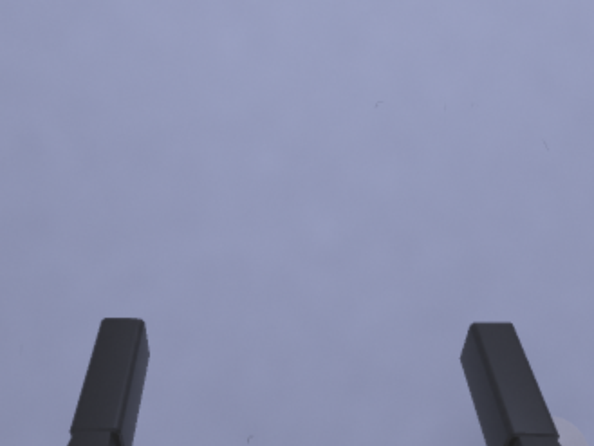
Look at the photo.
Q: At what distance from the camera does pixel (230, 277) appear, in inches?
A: Approximately 9.6 inches
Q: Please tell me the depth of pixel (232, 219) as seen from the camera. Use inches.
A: Approximately 9.8 inches
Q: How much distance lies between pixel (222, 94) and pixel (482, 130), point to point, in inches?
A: Approximately 4.6 inches
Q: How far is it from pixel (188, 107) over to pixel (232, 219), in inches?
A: Approximately 1.9 inches
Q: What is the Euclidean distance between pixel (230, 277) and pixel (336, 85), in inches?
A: Approximately 3.7 inches
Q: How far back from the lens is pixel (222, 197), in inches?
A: Approximately 9.8 inches
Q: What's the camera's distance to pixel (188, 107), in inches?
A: Approximately 9.9 inches
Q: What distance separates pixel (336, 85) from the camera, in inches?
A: Approximately 10.7 inches
